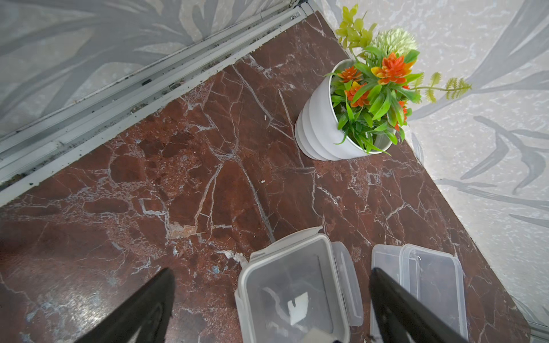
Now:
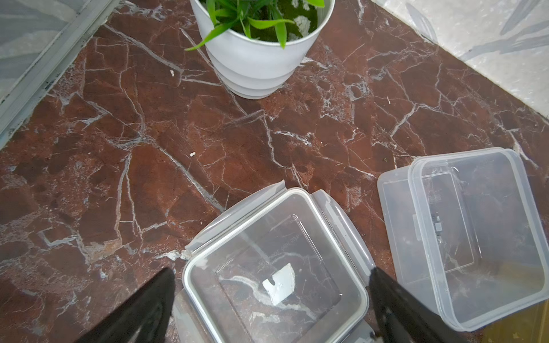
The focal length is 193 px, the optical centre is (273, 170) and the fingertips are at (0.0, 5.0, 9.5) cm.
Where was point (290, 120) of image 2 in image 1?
[329, 182]
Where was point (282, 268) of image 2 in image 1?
[302, 295]
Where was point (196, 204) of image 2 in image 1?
[254, 220]
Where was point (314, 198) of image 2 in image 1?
[333, 246]
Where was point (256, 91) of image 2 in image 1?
[317, 155]
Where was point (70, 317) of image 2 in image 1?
[140, 279]
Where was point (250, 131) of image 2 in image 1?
[303, 180]
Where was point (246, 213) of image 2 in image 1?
[291, 243]
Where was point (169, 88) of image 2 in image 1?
[260, 127]
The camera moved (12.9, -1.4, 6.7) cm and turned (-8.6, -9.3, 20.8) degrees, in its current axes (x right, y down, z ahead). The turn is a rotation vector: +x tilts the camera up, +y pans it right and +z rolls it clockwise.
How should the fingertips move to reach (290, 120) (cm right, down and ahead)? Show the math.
Same point in image 1: (329, 182)
Lens distortion: small
Without the rotation = (329, 182) rotated by (8.6, 9.3, -20.8) degrees = (360, 125)
Disparity in x = 360 - 290 = 70 px
Pixels from centre = 360 - 273 = 87 px
Depth = (focal length * move right - pixels from centre * move ahead) / disparity = (193 * 12.9 - 87 * 6.7) / 70 = (2489.7 - 582.9) / 70 = 1906.8 / 70 = 27.2 cm
Right of the camera ≈ 2.5 cm
Down from the camera ≈ -6.7 cm
Offset = (right, down, depth) - fingertips = (2.5, -6.7, 27.2) - (0.0, 5.0, 9.5) = (2.5, -11.7, 17.7) cm
Is that point where the fingertips would close? no
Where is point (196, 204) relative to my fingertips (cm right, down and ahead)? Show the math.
Same point in image 1: (254, 220)
Lens distortion: small
Without the rotation = (254, 220) rotated by (8.6, 9.3, -20.8) degrees = (298, 189)
Disparity in x = 298 - 196 = 102 px
Pixels from centre = 298 - 273 = 25 px
Depth = (focal length * move right - pixels from centre * move ahead) / disparity = (193 * 12.9 - 25 * 6.7) / 102 = (2489.7 - 167.5) / 102 = 2322.2 / 102 = 22.8 cm
Right of the camera ≈ -9.1 cm
Down from the camera ≈ 3.7 cm
Offset = (right, down, depth) - fingertips = (-9.1, 3.7, 22.8) - (0.0, 5.0, 9.5) = (-9.1, -1.3, 13.3) cm
Is that point where the fingertips would close? no
